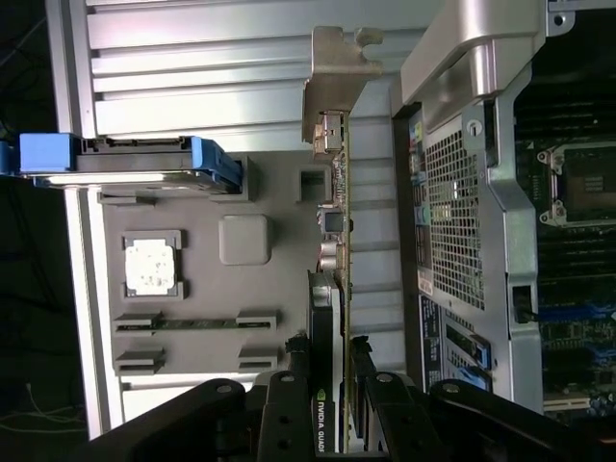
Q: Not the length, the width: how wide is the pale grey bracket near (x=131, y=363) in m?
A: ~0.022 metres
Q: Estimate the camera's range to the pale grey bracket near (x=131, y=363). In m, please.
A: ~0.336 metres
